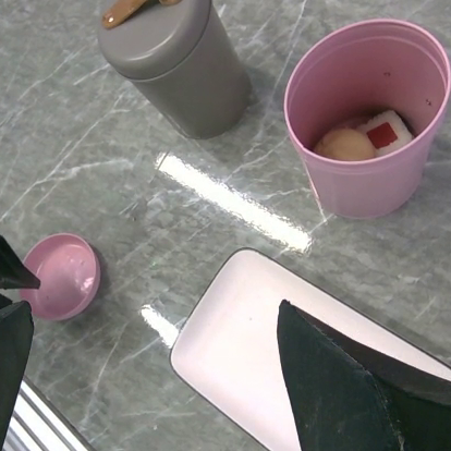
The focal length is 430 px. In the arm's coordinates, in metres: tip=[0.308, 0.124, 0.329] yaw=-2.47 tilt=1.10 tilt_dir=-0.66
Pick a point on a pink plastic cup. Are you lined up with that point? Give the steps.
Pink plastic cup: at (375, 65)
Where the gripper would land if lowered vertically: (296, 328)
Gap right in the picture ~ 0.088 m
Gap up in the picture ~ 0.205 m
Picture right, in the arm's axes = (cos(yaw), sin(yaw)) = (cos(-2.47), sin(-2.47)) = (-0.783, -0.622)
Picture up, in the arm's axes = (-sin(yaw), cos(yaw)) = (0.622, -0.783)
Move = gap right * picture right + gap up * picture up = 0.088 * (-0.783, -0.622) + 0.205 * (0.622, -0.783) = (0.059, -0.215) m
New position = tip + move = (0.308, 0.124) + (0.059, -0.215) = (0.367, -0.091) m
Length of the move = sqrt(0.059**2 + (-0.215)**2) = 0.223 m
Lined up (within 0.02 m)? 0.223 >= 0.02, so no
